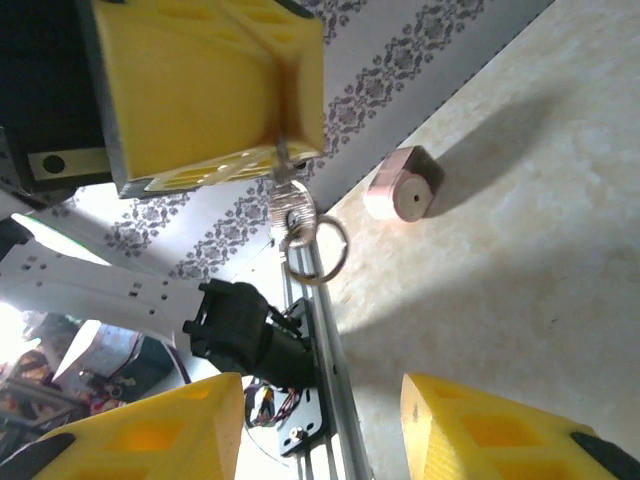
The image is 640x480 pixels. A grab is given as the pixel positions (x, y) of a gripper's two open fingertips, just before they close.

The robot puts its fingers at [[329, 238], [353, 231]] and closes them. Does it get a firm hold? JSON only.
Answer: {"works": true}

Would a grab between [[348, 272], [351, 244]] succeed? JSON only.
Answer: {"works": false, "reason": "finger_hits_object"}

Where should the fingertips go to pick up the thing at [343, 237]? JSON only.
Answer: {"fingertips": [[338, 258], [361, 260]]}

